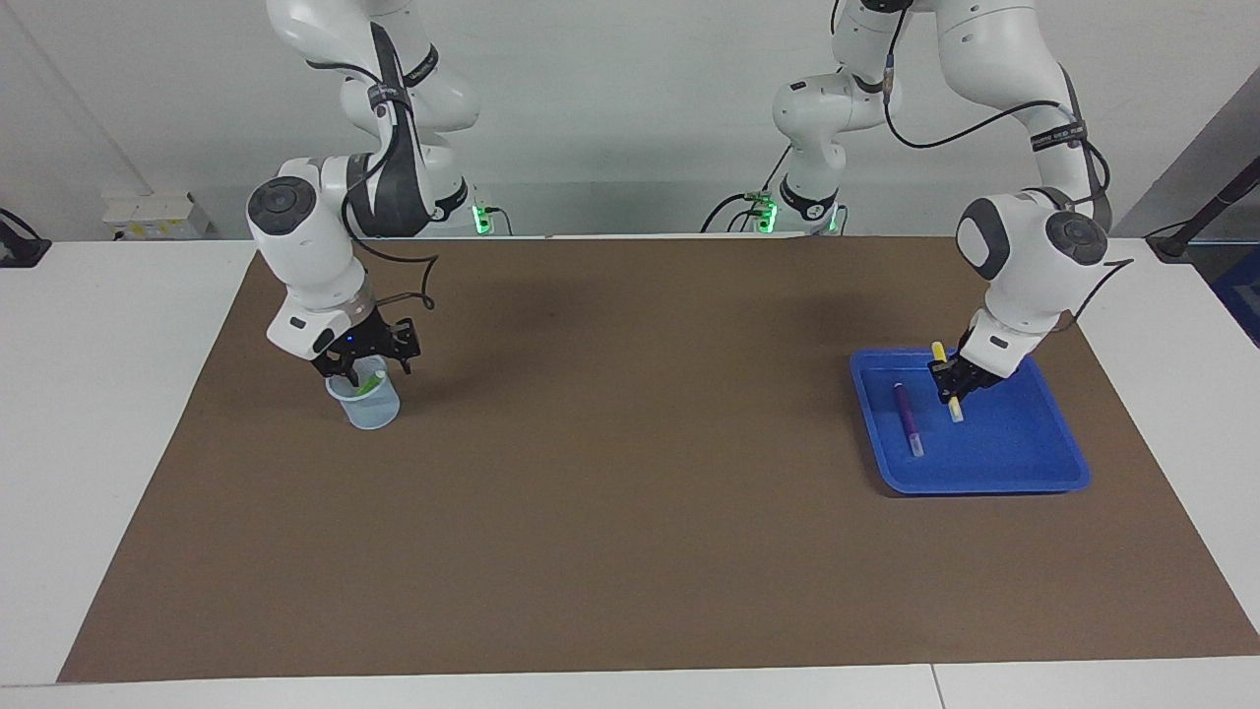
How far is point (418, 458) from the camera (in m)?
0.954
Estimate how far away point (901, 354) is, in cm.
105.6
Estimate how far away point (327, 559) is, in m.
0.861
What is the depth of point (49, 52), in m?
1.497
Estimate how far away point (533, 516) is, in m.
0.902
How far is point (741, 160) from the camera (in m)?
1.856
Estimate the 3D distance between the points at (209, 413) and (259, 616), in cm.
36.5
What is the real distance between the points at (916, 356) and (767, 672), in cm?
58.5
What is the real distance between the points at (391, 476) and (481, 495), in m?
0.147
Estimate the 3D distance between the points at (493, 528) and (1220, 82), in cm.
228.3
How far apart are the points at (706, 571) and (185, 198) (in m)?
1.939
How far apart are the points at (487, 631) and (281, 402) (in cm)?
52.5
